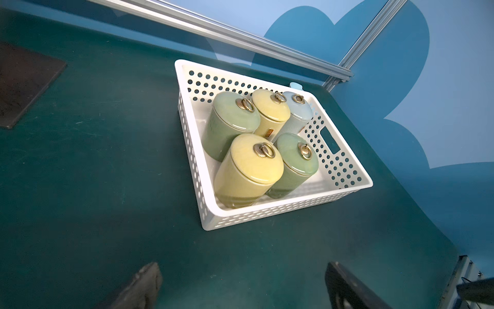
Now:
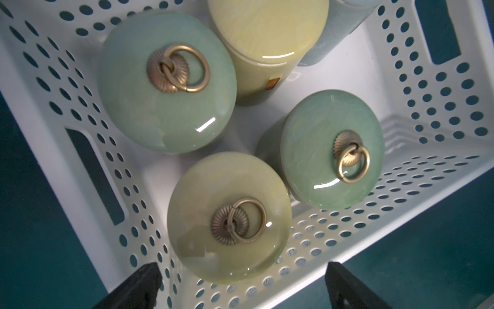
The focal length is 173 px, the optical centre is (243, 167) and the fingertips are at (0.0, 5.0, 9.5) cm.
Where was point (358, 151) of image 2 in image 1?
[306, 148]
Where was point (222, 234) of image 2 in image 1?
[259, 152]
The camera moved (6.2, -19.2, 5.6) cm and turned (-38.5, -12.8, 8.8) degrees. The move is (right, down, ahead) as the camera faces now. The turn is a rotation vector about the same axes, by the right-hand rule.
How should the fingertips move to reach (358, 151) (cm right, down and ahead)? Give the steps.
Same point in image 1: (306, 148)
Lens distortion: small
With the camera's turn undone = (306, 148) rotated by (38.5, 12.8, -8.8) degrees = (382, -46)
Shift in y = -46 − 151 = -197 px
Pixels from centre = -46 − 167 = -213 px
Depth = (focal length × move down − pixels from centre × move ahead) / shift = (173 × (-19.2) − (-213) × 5.6) / (-197) = (-3321.6 − (-1192.8)) / (-197) = -2128.8 / (-197) = 10.8 cm
Right of the camera = (x − centre x) × depth / focal length = (358 − 243) × 10.8 / 173 = 7.2 cm
Down from the camera = (y − centre y) × depth / focal length = (151 − 167) × 10.8 / 173 = -1.0 cm
Offset = (right, down, depth) − fingertips = (7.2, -1.0, 10.8) − (0.0, 5.0, 9.5) = (7.2, -6.0, 1.3) cm
Would the fingertips close on that exact spot? no
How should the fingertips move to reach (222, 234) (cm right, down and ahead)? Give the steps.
Same point in image 1: (259, 152)
Lens distortion: small
With the camera's turn undone = (259, 152) rotated by (38.5, 12.8, -8.8) degrees = (300, -11)
Shift in y = -11 − 234 = -245 px
Pixels from centre = -11 − 167 = -178 px
Depth = (focal length × move down − pixels from centre × move ahead) / shift = (173 × (-19.2) − (-178) × 5.6) / (-245) = (-3321.6 − (-996.8)) / (-245) = -2324.8 / (-245) = 9.5 cm
Right of the camera ≈ -1.2 cm
Down from the camera ≈ 3.4 cm
Offset = (right, down, depth) − fingertips = (-1.2, 3.4, 9.5) − (0.0, 5.0, 9.5) = (-1.2, -1.6, 0.0) cm
Would the fingertips close on that exact spot? maybe
